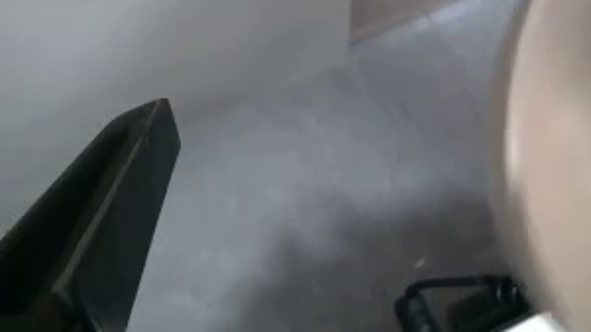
How far away from the viewer does the point at (181, 276) sit in mm? -> 693mm
Estimate how far from the lens the point at (146, 83) is. Answer in mm. -> 437mm
delta depth the point at (364, 252) vs the point at (529, 54) in mm? -> 525mm
How far is the point at (38, 26) located from the point at (18, 130) in mm? -> 125mm
I need the actual distance from the point at (529, 54) to the point at (187, 12), not the on-screen one. Answer in mm. -> 250mm
does the point at (38, 26) exceed 250mm in distance from the camera -> Yes
Is the point at (18, 130) nearer the camera than the point at (187, 12) is? -> No
